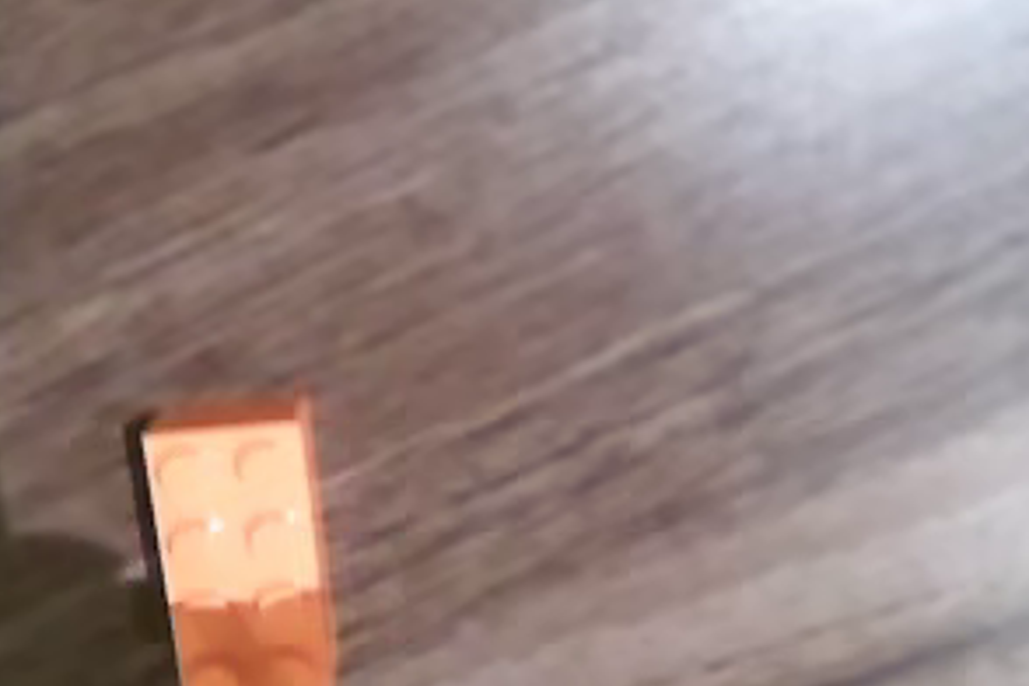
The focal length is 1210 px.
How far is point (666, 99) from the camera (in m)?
0.134
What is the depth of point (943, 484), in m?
0.149
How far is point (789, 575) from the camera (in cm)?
15.1
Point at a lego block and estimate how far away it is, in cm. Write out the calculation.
Position in the image: (225, 470)
Edges: (160, 567), (323, 546)
Apparent size = sqrt((323 - 160)^2 + (567 - 546)^2) = 164 px
Actual size: about 1.8 cm
Depth = focal length * actual size / apparent size = 1210 * 1.8 / 164 = 13.3 cm
